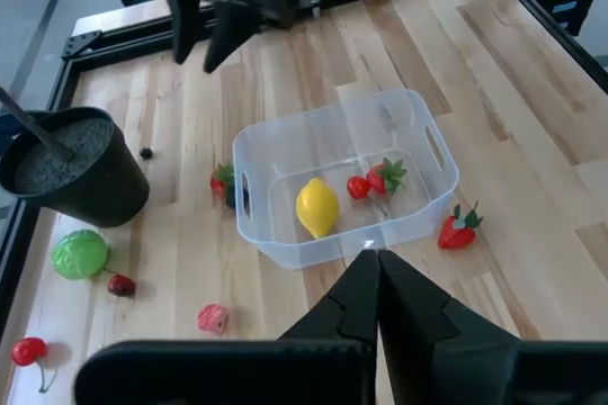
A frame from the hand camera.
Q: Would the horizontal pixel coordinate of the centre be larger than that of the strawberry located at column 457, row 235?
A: no
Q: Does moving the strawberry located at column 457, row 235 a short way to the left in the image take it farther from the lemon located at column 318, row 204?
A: no
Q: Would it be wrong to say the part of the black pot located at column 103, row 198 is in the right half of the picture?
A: yes
